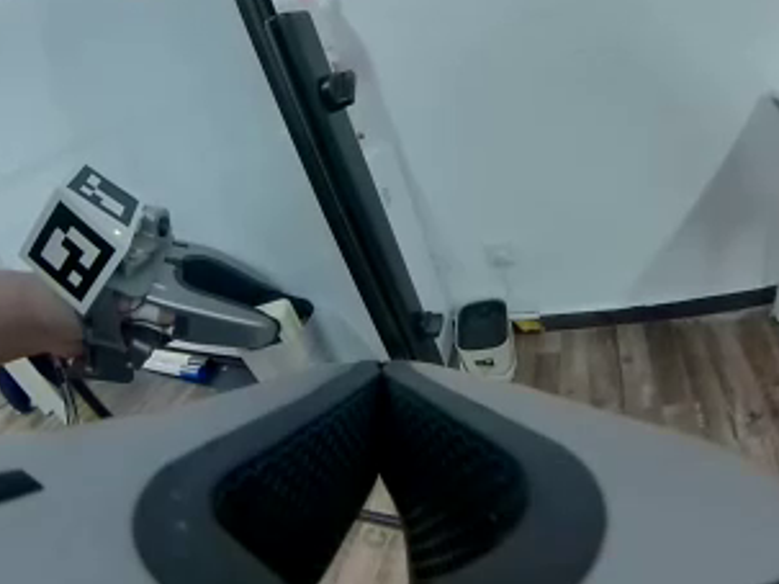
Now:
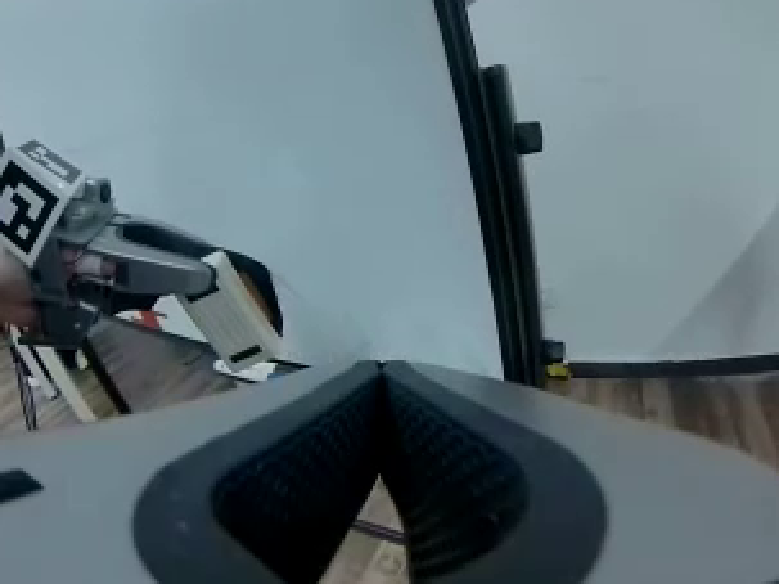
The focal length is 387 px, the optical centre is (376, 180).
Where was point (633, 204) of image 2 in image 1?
[585, 147]
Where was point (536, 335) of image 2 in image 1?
[402, 307]
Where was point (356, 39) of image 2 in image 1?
[167, 14]
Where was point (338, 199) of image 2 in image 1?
[190, 180]
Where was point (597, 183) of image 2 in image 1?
[545, 130]
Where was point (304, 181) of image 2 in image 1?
[160, 166]
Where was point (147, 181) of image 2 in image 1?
[52, 184]
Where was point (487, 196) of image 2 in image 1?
[312, 160]
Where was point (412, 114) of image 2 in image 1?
[228, 82]
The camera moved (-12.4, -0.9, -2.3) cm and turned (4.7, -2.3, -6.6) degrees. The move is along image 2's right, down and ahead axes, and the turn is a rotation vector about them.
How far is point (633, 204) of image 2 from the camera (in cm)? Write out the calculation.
Match in image 1: (585, 147)
Lens distortion: too large to triangulate
Depth ≈ 104.6 cm
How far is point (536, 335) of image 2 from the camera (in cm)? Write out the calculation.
Match in image 1: (402, 307)
Lens distortion: too large to triangulate
Depth ≈ 32.2 cm
